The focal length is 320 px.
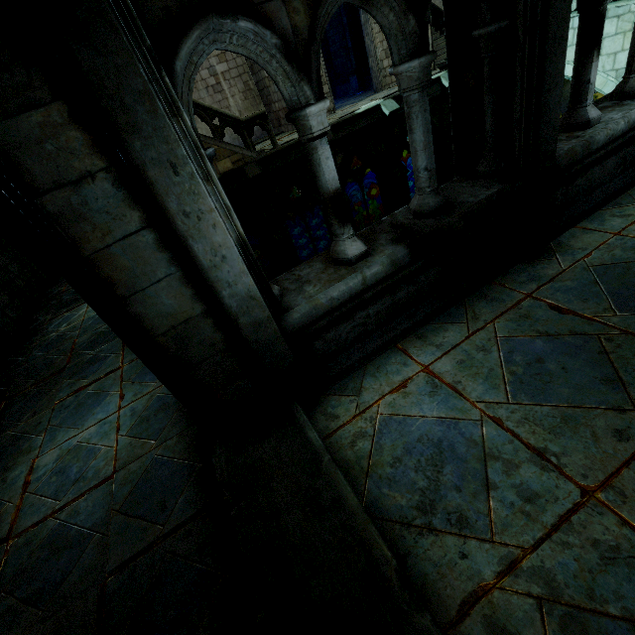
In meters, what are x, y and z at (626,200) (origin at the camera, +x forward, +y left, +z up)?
(3.90, -3.79, 1.43)

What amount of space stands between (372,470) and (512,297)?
228 centimetres

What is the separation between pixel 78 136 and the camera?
1.60m

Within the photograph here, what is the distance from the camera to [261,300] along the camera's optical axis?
7.72 feet

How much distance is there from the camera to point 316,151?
7.86 ft

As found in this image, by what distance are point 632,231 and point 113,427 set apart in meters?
6.15

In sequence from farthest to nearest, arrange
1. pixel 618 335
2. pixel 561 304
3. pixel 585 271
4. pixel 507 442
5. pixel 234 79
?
pixel 234 79
pixel 585 271
pixel 561 304
pixel 618 335
pixel 507 442

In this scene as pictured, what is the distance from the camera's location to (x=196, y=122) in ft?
49.6

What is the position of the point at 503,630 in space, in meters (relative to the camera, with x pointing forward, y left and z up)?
(1.57, -0.92, -1.54)

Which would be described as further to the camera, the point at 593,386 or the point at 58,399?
the point at 58,399

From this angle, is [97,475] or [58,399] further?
[58,399]

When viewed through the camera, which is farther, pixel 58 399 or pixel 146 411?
pixel 58 399

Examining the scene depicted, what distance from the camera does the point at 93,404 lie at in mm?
4113

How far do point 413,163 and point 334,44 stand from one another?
2231 centimetres

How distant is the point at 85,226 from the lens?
1.77m

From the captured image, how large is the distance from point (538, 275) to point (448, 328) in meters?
1.19

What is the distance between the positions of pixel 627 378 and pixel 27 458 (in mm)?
5910

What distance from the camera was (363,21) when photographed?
14211 millimetres

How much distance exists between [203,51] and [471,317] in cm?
307

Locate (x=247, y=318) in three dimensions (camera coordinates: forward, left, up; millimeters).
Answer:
(2365, 521, -11)

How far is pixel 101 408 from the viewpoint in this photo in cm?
399

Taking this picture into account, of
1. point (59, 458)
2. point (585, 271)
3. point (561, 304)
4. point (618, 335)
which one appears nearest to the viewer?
point (618, 335)

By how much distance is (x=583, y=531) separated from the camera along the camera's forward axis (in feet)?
5.74
